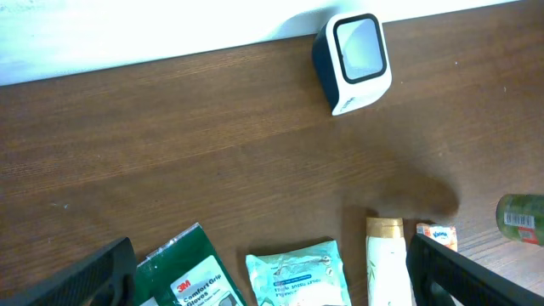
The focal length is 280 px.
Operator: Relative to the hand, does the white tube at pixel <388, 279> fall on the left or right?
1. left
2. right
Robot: 2.
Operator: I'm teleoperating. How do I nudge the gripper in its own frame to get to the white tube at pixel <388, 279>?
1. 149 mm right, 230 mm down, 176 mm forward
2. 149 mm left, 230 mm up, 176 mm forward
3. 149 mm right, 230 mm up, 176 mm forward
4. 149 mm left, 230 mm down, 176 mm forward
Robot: 1.
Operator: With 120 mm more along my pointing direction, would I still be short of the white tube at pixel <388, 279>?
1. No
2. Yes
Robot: 2.
